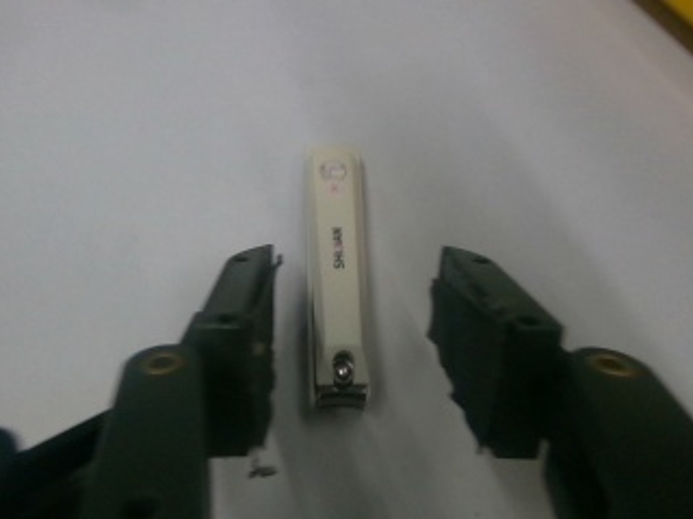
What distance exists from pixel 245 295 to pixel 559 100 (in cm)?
12.7

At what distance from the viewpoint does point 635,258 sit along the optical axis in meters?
0.132

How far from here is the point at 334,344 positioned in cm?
10.3

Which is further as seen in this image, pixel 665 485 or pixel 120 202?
pixel 120 202

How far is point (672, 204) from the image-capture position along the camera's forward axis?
141 mm

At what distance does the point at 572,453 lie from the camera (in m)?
0.065

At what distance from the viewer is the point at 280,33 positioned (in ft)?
0.516

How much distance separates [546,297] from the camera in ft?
0.409

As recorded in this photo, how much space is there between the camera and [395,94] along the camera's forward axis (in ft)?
0.492

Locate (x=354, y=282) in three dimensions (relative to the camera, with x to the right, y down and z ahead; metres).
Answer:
(0.001, 0.005, 0.110)

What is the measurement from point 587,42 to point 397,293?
0.386ft

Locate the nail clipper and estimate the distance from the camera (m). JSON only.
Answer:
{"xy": [336, 286], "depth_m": 0.109}

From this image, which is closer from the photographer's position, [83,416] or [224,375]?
[224,375]

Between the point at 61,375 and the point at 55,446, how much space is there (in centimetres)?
5.3

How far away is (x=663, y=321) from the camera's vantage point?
0.125 meters

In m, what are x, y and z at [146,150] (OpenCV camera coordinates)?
(-0.059, -0.032, 0.133)

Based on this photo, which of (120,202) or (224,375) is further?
(120,202)

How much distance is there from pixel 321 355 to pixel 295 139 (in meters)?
0.068
